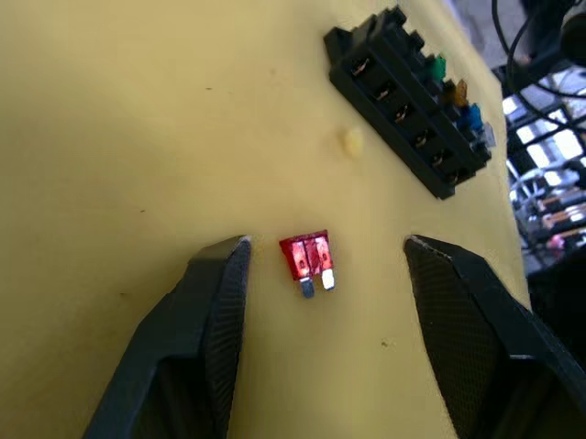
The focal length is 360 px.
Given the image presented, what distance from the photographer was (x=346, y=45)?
0.566 ft

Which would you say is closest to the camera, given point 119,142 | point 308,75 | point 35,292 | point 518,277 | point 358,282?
point 35,292

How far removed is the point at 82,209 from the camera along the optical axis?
3.07 inches

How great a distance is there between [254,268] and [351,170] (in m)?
0.07

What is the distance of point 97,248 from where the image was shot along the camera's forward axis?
0.08m

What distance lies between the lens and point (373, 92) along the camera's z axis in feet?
0.56

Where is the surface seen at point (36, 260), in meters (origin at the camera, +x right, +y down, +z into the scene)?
(-0.050, 0.008, 0.069)

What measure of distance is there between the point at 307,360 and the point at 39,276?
0.219 feet

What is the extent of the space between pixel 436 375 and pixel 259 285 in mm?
48

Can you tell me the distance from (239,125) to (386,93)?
84mm

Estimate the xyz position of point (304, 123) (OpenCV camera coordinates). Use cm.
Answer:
(0.5, -3.9, 14.6)

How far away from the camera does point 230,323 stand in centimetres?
7.1

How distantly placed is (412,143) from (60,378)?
0.17 metres

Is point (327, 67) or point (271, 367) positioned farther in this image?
point (327, 67)

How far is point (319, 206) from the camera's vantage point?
129mm

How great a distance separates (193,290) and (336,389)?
5.8cm

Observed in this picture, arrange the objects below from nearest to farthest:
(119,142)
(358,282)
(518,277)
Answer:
(119,142)
(358,282)
(518,277)

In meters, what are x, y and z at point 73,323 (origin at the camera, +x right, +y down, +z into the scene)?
(-0.042, 0.020, 0.069)

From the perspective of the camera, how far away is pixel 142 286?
8.0 cm

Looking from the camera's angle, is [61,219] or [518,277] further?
[518,277]

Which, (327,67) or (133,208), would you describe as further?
(327,67)

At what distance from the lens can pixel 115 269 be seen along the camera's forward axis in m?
0.08

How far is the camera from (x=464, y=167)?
0.630 feet
